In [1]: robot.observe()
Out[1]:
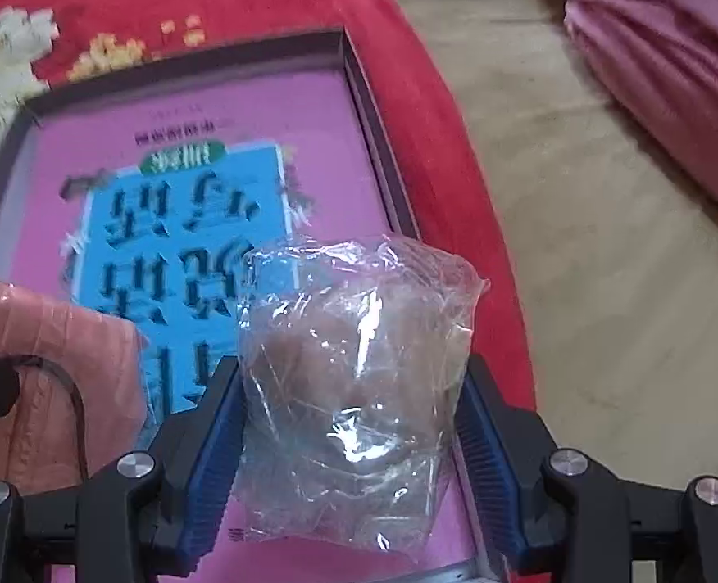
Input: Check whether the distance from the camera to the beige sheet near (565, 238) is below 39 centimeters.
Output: Yep
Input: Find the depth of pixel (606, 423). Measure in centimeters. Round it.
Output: 20 centimeters
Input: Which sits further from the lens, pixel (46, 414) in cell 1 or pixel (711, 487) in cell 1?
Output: Pixel (46, 414) in cell 1
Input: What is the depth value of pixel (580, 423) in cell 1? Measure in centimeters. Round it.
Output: 20 centimeters
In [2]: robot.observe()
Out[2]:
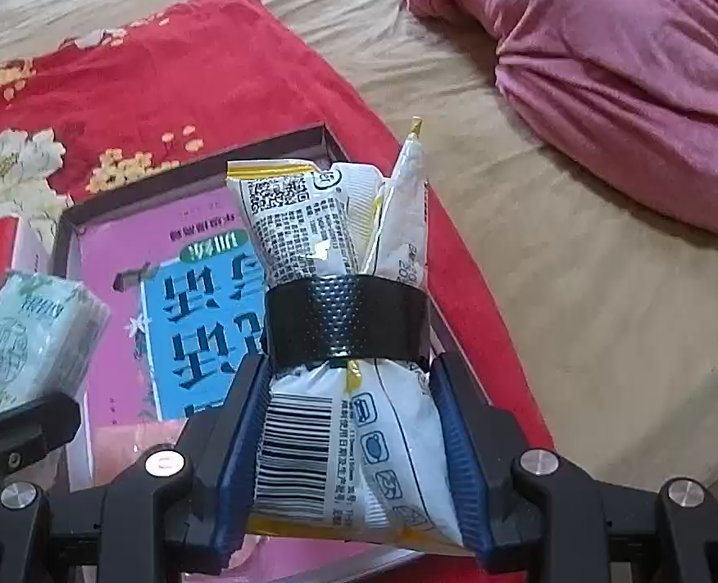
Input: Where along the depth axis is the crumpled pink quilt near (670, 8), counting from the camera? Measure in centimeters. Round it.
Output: 30 centimeters
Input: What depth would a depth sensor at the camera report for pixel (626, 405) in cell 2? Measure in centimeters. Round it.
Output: 26 centimeters
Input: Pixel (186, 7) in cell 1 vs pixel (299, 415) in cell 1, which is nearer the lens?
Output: Pixel (299, 415) in cell 1
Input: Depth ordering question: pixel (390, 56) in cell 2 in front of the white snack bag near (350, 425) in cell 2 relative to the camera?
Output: Nope
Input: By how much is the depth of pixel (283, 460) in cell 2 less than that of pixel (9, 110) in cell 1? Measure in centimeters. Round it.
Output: 20 centimeters
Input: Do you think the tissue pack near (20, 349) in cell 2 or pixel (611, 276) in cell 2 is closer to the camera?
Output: The tissue pack near (20, 349) in cell 2
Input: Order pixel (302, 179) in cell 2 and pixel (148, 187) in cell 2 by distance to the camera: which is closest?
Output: Pixel (302, 179) in cell 2
